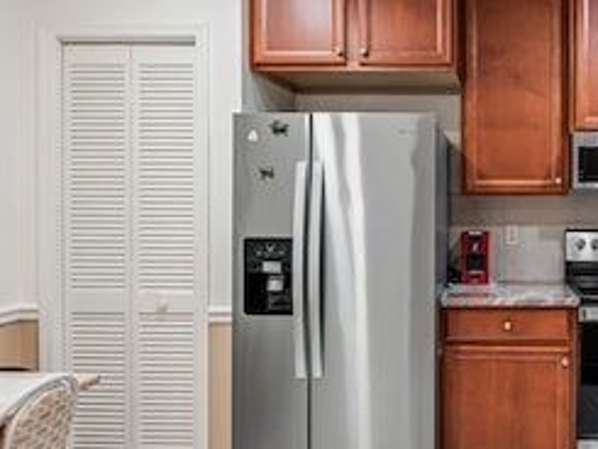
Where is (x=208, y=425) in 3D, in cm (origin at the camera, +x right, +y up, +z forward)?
(-35, -88, 330)

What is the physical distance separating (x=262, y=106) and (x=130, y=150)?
0.60 meters

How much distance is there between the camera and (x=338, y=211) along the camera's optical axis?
2.94m

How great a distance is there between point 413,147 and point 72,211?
1575 millimetres

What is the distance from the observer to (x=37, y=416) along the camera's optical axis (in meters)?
2.24

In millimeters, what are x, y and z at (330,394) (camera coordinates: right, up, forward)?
(156, -704, 2995)

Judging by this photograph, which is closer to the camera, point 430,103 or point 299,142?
point 299,142

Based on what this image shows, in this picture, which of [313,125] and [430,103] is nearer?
[313,125]

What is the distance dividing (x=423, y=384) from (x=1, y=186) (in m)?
2.00

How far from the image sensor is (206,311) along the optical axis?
129 inches

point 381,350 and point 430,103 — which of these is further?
point 430,103

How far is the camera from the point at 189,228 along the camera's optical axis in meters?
3.32

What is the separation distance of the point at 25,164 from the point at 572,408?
2655 millimetres

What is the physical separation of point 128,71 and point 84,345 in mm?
1227

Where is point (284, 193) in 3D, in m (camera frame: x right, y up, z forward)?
(-0.03, 0.13, 3.00)

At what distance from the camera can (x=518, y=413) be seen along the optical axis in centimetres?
304

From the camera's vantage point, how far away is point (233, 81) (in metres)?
3.21

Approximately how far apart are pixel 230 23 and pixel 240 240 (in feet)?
3.13

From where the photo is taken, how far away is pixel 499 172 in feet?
10.9

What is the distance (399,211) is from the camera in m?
2.88

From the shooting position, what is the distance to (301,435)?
3.04 metres
